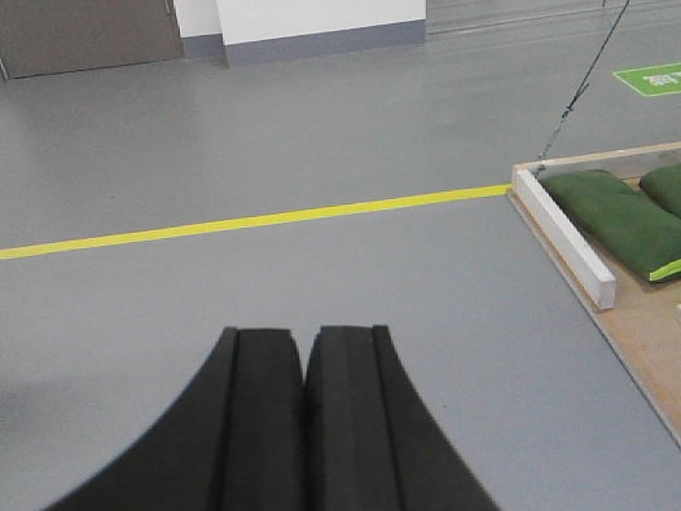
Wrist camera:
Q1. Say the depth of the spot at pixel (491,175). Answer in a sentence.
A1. The range from the camera to the spot at pixel (491,175) is 1932 millimetres.

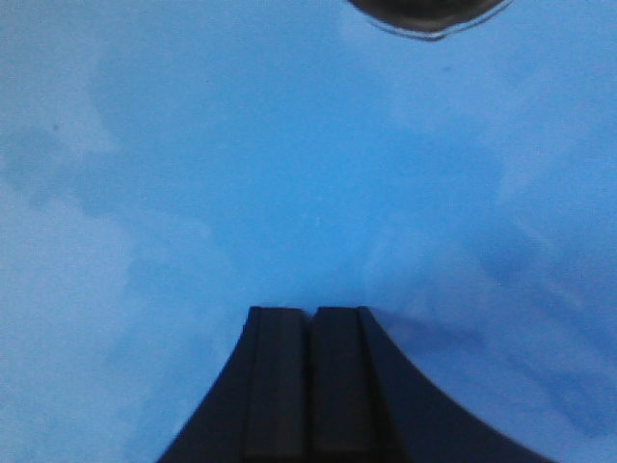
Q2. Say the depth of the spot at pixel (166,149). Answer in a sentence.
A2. The range from the camera to the spot at pixel (166,149) is 112 millimetres.

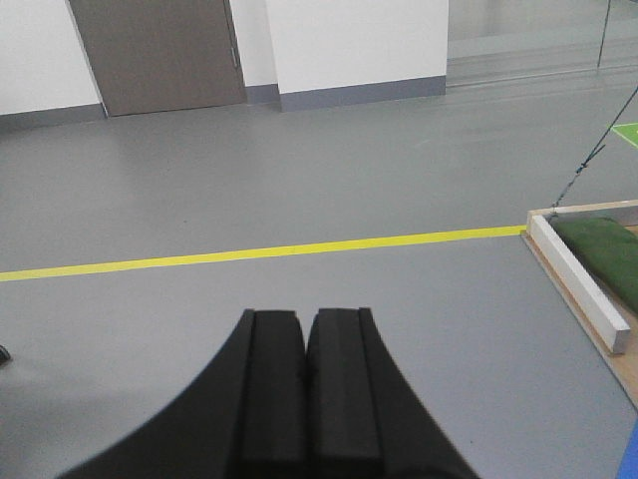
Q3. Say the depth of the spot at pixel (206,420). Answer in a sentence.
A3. The range from the camera to the spot at pixel (206,420) is 92 millimetres.

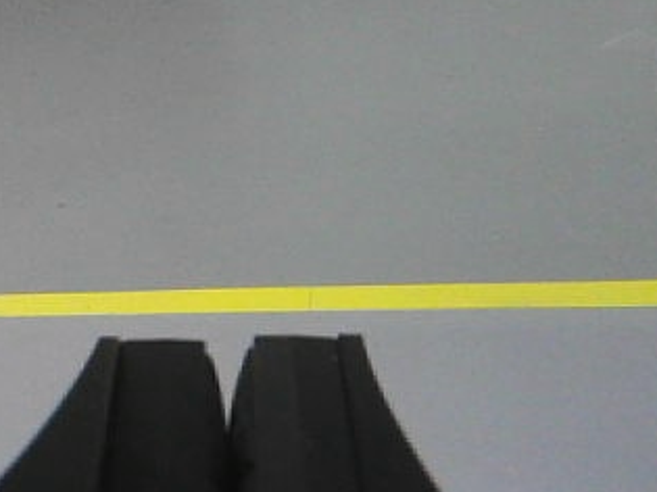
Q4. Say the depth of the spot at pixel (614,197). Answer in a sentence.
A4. The range from the camera to the spot at pixel (614,197) is 1664 millimetres.

